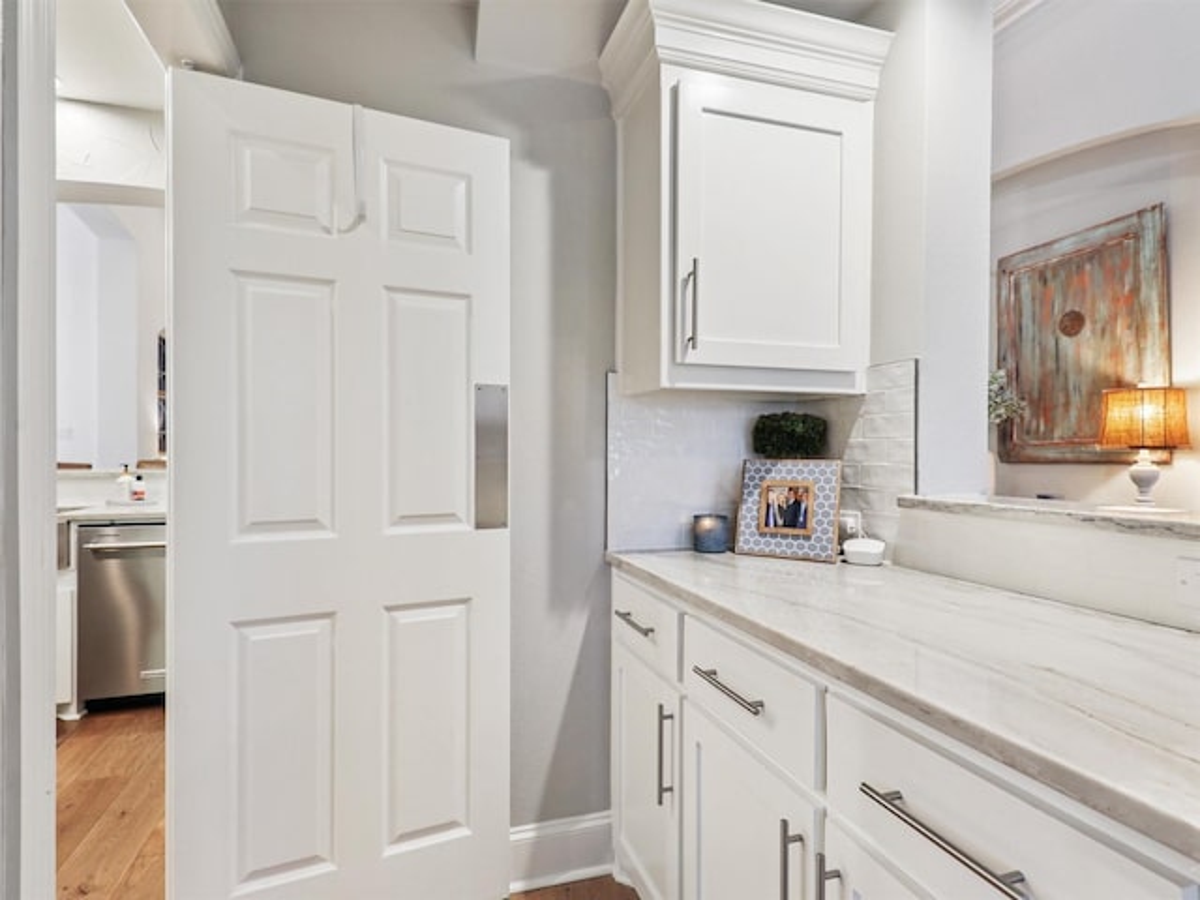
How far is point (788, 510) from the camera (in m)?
1.822
